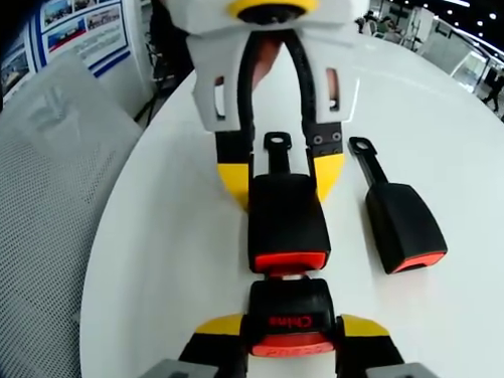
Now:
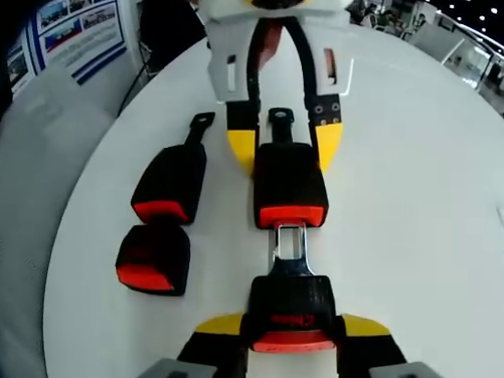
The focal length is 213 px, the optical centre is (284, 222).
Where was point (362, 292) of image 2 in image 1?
[455, 316]
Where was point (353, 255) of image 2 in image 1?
[448, 287]
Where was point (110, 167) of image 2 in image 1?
[158, 190]
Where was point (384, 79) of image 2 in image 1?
[422, 103]
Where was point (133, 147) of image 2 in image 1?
[187, 165]
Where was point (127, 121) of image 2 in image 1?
[165, 130]
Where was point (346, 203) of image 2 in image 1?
hidden
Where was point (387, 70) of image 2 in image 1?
[419, 92]
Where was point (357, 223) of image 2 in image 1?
[446, 259]
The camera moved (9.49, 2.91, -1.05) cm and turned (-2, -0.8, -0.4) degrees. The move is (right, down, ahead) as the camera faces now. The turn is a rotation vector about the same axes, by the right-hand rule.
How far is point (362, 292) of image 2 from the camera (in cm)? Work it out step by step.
Same point in image 1: (455, 316)
Lens distortion: too large to triangulate
Estimated depth ≈ 13.8 cm
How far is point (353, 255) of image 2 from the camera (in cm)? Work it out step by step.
Same point in image 1: (448, 287)
Lens distortion: too large to triangulate
Estimated depth ≈ 15.1 cm
